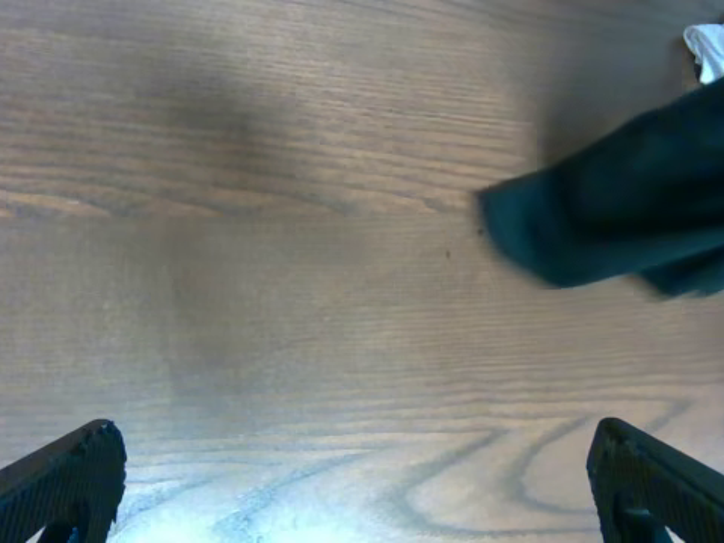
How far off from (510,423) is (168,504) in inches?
10.08

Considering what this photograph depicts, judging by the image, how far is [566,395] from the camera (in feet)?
1.343

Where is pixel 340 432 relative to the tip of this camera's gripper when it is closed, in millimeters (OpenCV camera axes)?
(-12, 80, 253)

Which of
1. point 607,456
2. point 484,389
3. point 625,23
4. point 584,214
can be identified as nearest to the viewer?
point 607,456

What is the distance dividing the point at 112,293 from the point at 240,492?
15.8 cm

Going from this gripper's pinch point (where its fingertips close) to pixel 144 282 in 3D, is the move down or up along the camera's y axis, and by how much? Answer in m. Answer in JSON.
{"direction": "up", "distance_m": 0.026}

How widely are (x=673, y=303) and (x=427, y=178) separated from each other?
0.872 ft

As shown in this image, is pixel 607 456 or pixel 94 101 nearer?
pixel 607 456

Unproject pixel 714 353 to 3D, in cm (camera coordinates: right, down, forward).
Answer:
(33.1, 7.8, 46.6)

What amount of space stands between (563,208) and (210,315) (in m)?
0.312

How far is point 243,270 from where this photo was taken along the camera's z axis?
0.353 metres

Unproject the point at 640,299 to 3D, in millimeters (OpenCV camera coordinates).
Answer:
(256, 26, 455)

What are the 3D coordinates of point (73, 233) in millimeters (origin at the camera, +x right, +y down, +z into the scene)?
(-196, -26, 325)

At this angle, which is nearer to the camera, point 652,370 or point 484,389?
point 484,389

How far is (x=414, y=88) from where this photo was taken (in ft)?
1.421

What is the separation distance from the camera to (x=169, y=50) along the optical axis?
0.374 metres

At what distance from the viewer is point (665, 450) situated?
0.257 ft

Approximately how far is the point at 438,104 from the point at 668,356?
1.015ft

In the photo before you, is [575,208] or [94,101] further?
[575,208]

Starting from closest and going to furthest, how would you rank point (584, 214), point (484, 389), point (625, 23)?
point (484, 389), point (584, 214), point (625, 23)

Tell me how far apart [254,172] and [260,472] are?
0.709ft

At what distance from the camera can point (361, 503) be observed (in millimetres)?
341

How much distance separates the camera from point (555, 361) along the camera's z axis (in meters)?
0.414

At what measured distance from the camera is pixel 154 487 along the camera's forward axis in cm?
30.6

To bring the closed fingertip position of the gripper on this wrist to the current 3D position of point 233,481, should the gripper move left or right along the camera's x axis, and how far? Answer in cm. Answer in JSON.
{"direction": "left", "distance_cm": 8.2}

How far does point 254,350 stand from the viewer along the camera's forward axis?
343 mm

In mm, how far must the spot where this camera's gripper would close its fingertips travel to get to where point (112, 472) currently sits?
44
